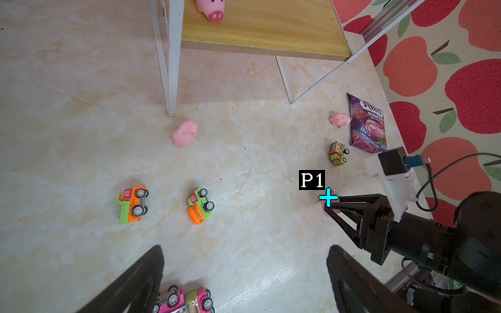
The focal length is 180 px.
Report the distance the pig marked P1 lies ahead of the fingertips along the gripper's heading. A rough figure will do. 21 cm
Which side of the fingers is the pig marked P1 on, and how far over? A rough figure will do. right by 16 cm
